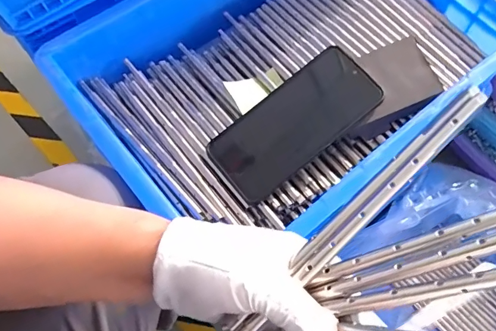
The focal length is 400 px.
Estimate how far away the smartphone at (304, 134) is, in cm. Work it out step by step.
Opposite edges: (227, 179), (363, 69)
True size across the line of sight ≈ 16.5 cm
Size in the image = √((363 − 227)² + (179 − 69)²) = 175 px
Depth = focal length × true size ÷ size in the image = 400 × 16.5 ÷ 175 = 37.7 cm
